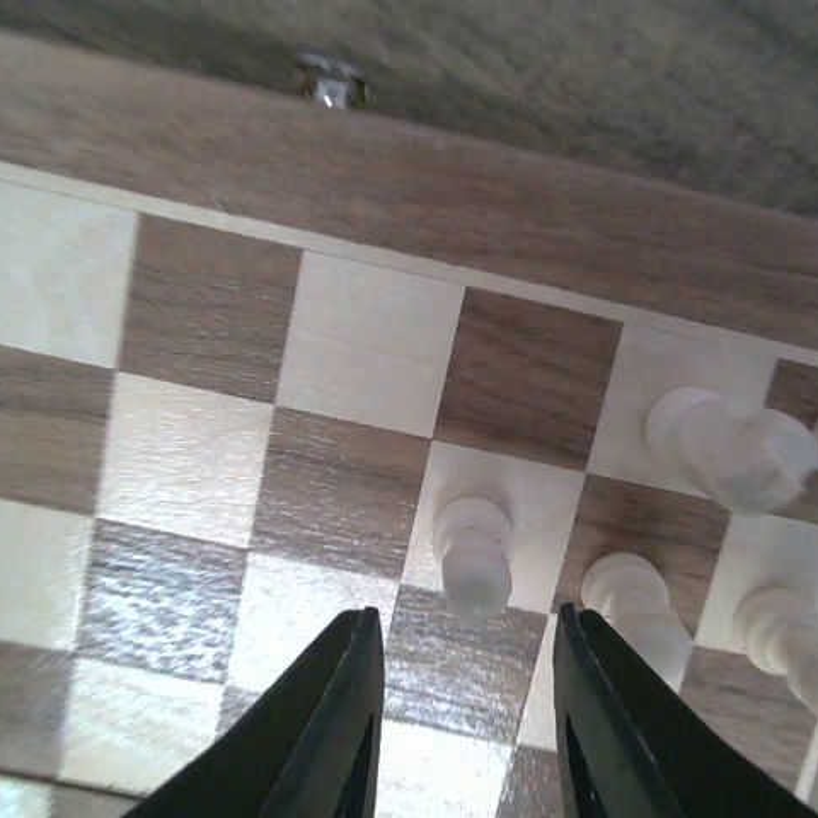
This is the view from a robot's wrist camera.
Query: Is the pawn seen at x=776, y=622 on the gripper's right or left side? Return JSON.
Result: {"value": "right"}
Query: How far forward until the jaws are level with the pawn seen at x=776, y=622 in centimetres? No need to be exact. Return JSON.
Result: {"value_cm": 3}
